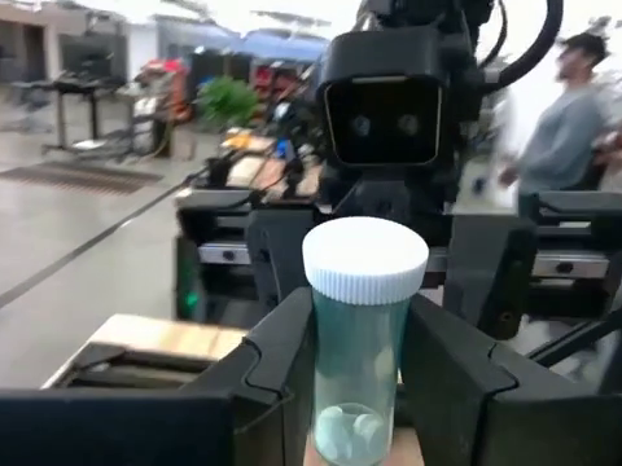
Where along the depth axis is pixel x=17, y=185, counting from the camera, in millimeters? Its depth is about 4124mm.
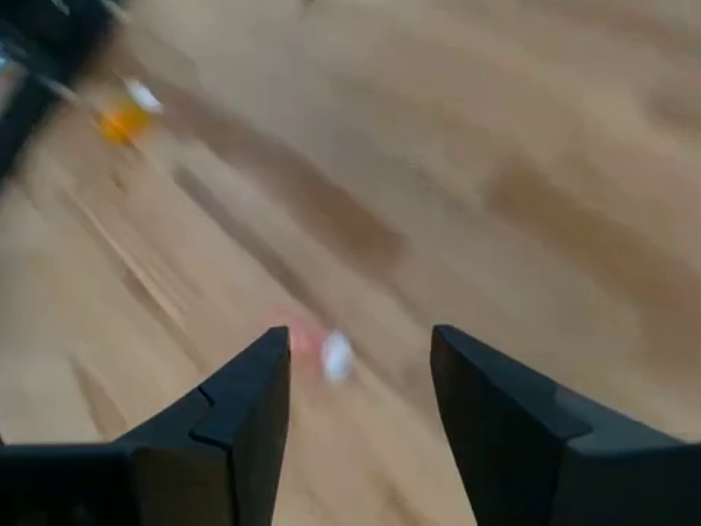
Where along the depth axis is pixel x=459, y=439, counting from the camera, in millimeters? Its depth is about 90mm.
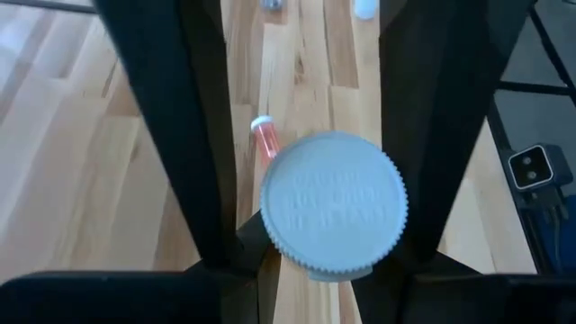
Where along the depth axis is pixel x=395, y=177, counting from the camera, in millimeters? Its depth is about 59mm.
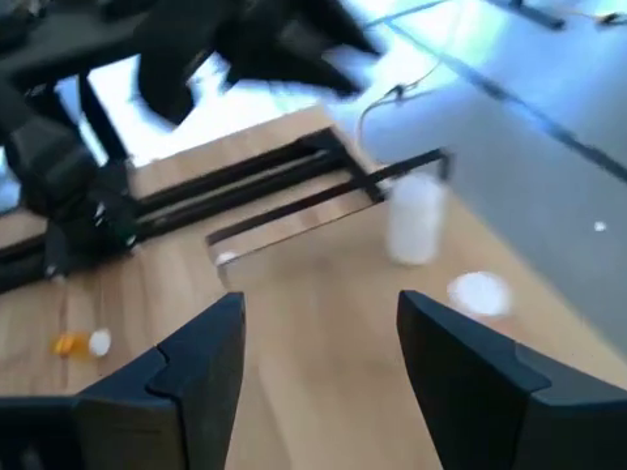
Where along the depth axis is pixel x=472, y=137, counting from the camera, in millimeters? Its depth is about 1954mm.
